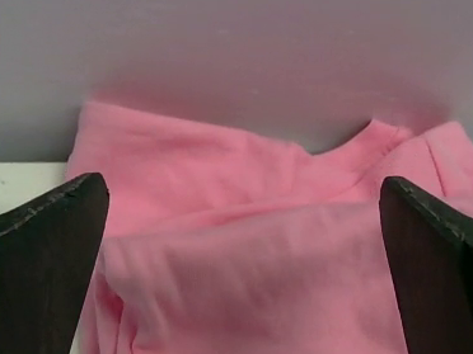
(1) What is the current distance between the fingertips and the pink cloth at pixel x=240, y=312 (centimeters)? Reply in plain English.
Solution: Straight-line range from the fingertips to the pink cloth at pixel x=240, y=312: 6.5 cm.
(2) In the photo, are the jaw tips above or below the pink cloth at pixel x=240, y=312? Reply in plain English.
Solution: In the photo, the jaw tips are above the pink cloth at pixel x=240, y=312.
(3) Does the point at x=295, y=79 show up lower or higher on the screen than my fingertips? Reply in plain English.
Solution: The point at x=295, y=79 is higher in the frame.
